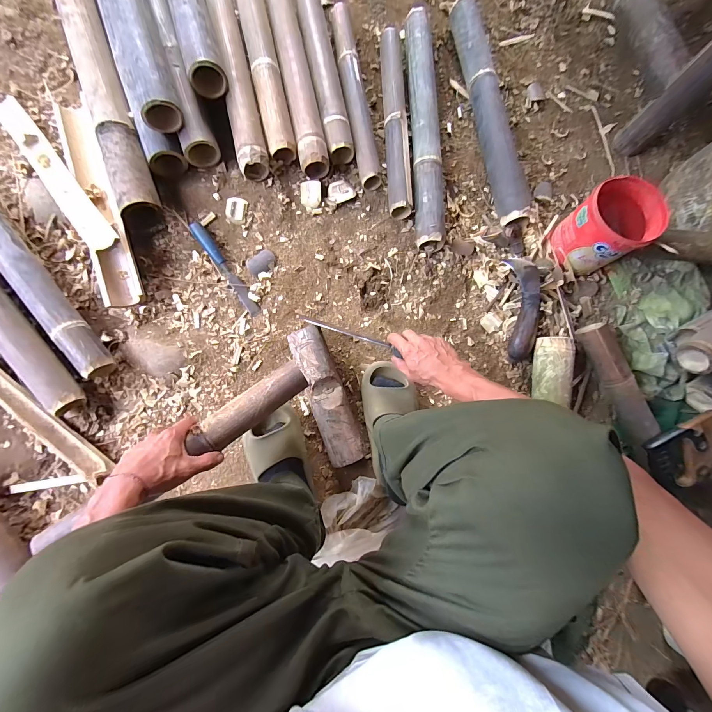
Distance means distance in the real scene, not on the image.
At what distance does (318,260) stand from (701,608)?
26.87 inches

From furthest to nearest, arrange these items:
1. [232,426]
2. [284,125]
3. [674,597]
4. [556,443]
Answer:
[284,125], [232,426], [674,597], [556,443]

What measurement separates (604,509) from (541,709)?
0.149 metres

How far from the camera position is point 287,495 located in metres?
0.474

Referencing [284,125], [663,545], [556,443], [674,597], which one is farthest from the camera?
[284,125]

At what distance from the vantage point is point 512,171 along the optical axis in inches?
26.19

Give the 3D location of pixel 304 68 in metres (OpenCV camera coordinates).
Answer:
(-0.113, -0.629, 0.685)

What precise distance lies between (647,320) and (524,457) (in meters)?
0.768

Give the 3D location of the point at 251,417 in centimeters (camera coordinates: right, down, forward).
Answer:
(-16.0, 9.4, 47.6)

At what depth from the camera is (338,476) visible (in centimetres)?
63.6

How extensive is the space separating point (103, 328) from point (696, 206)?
4.150 ft

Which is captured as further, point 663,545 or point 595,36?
point 595,36

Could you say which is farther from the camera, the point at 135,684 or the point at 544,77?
the point at 544,77

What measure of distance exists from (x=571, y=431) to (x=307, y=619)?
1.021ft

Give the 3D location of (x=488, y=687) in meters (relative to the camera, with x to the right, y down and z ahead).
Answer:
(0.095, 0.237, 0.223)

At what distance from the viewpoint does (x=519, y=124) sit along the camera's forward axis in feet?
2.525

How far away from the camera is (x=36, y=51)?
707 mm

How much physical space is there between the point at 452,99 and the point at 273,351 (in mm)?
754

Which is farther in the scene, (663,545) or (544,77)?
(544,77)

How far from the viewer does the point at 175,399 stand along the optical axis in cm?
62.2

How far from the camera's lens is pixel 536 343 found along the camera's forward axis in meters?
0.654

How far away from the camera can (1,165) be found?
66.1 centimetres

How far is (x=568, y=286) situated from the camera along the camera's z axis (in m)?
0.696
